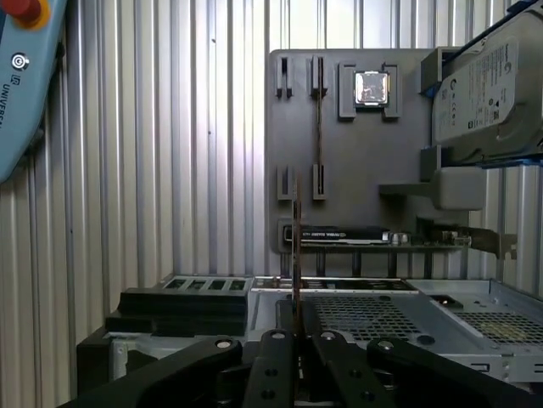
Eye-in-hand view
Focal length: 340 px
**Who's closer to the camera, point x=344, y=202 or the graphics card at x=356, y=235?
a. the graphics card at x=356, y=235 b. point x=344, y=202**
a. the graphics card at x=356, y=235

